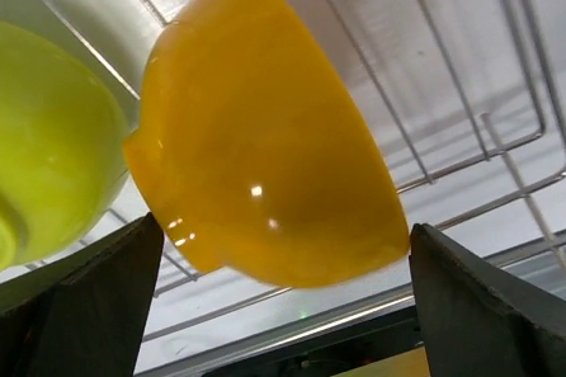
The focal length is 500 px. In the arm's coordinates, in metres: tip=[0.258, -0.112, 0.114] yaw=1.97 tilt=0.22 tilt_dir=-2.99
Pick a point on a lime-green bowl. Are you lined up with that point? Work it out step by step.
Lime-green bowl: at (12, 131)
Going straight down, the gripper lands at: (285, 231)
Offset right in the image: about -0.094 m
Offset up in the image: about 0.011 m
Image right, in the arm's axes = (cos(yaw), sin(yaw)) = (cos(1.97), sin(1.97)) = (-0.389, 0.921)
Image up, in the arm's axes = (-sin(yaw), cos(yaw)) = (-0.921, -0.389)
Move = offset right * image right + offset up * image up = -0.094 * (-0.389, 0.921) + 0.011 * (-0.921, -0.389) = (0.026, -0.091) m
New position = tip + move = (0.258, -0.112) + (0.026, -0.091) = (0.284, -0.203) m
Length of the move = sqrt(0.026^2 + (-0.091)^2) = 0.095 m
Lined up (within 0.02 m)? 0.095 >= 0.02, so no
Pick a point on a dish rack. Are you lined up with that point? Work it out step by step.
Dish rack: at (489, 140)
Going straight down, the gripper lands at: (285, 231)
Offset right in the image: about 0.110 m
Offset up in the image: about -0.045 m (measured in the arm's xy plane; from this camera angle, the point appears above the landing spot)
Image right, in the arm's axes = (cos(yaw), sin(yaw)) = (cos(1.97), sin(1.97)) = (-0.389, 0.921)
Image up, in the arm's axes = (-sin(yaw), cos(yaw)) = (-0.921, -0.389)
Move = offset right * image right + offset up * image up = 0.110 * (-0.389, 0.921) + (-0.045) * (-0.921, -0.389) = (-0.001, 0.119) m
New position = tip + move = (0.258, -0.112) + (-0.001, 0.119) = (0.257, 0.007) m
Length of the move = sqrt((-0.001)^2 + 0.119^2) = 0.119 m
Lined up (within 0.02 m)? 0.119 >= 0.02, so no
